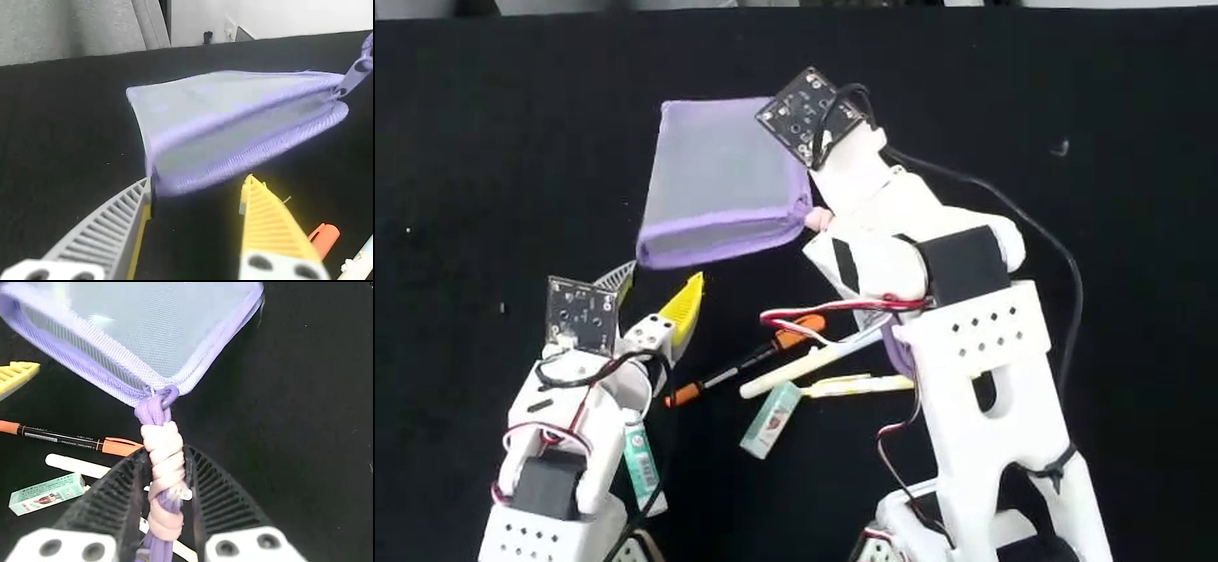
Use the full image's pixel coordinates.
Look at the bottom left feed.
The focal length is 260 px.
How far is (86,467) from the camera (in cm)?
24.3

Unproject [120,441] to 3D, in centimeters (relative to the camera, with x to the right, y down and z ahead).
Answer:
(-6.1, 2.2, 25.7)

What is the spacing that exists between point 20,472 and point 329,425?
32.6 centimetres

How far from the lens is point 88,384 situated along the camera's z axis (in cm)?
26.0

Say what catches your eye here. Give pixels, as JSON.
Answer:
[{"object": "zip cord", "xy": [155, 412]}]

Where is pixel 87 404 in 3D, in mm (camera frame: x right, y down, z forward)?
(-93, -14, 258)

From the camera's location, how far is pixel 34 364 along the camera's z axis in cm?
16.2

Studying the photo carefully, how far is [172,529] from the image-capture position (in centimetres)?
11.6

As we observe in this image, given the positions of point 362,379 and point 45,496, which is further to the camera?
point 362,379

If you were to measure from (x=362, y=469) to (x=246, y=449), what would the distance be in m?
0.148

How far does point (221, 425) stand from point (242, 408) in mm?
31

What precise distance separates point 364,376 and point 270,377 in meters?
0.123

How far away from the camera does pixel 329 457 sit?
30.5 cm

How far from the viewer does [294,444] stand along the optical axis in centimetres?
29.7

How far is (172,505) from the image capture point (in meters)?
0.116

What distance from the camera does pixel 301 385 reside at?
0.303 meters

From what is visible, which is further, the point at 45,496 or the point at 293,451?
the point at 293,451
